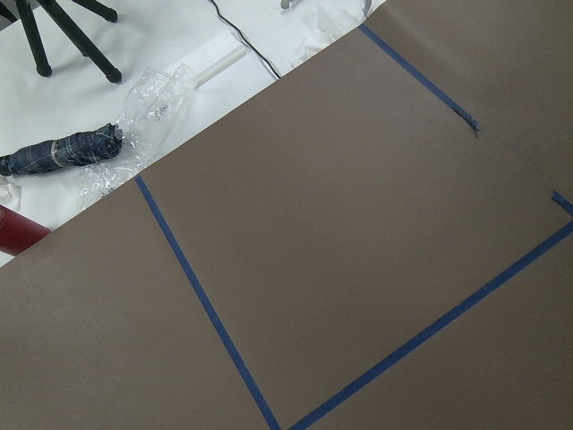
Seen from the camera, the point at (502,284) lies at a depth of 44.9 centimetres.
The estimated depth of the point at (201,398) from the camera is 46.9 centimetres.
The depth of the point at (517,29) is 57.0 centimetres.
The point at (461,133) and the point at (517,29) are 18.5 centimetres apart.
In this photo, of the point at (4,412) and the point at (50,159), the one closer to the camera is the point at (4,412).
